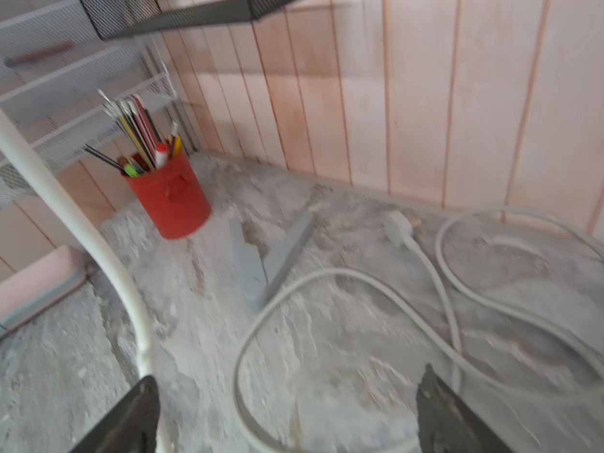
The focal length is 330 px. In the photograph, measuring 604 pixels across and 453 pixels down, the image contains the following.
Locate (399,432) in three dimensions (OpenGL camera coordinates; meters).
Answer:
(0.076, -0.149, -0.265)

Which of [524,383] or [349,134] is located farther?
[349,134]

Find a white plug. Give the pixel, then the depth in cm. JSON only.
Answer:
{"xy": [397, 226], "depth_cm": 37.4}

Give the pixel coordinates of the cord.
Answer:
[48,173]

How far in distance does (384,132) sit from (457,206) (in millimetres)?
132

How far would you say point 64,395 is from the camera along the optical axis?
362 mm

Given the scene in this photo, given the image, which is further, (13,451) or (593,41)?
(13,451)

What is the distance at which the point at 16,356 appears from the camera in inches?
16.51

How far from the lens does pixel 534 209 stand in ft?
1.233

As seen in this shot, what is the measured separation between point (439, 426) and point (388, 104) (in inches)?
15.04

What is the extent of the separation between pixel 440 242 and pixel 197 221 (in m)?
0.348

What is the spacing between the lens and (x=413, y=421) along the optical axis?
269 millimetres

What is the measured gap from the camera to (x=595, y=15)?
10.19 inches

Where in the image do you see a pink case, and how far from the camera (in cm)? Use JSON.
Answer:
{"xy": [11, 299], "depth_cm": 44.1}

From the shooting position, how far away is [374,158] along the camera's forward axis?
1.540 feet

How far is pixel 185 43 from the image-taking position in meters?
0.571

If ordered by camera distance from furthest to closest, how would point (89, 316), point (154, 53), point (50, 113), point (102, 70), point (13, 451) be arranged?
1. point (154, 53)
2. point (102, 70)
3. point (50, 113)
4. point (89, 316)
5. point (13, 451)

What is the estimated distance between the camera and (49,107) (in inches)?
19.38

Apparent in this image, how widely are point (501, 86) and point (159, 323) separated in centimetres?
45.2

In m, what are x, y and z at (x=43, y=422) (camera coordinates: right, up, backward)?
(-0.275, -0.193, -0.345)
